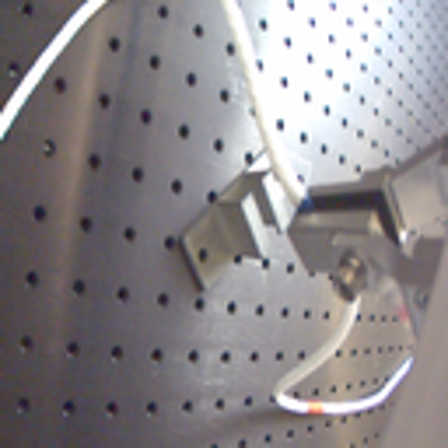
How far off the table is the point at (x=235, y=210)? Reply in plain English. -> Its height is 0.8 in.
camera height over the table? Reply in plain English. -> It's 7.3 in up.
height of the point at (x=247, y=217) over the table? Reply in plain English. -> Its height is 1.1 in.
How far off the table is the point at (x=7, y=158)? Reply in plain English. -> Its height is 0.0 in.
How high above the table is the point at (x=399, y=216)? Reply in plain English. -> It's 5.1 in up.
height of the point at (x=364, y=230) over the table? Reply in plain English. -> It's 5.0 in up.
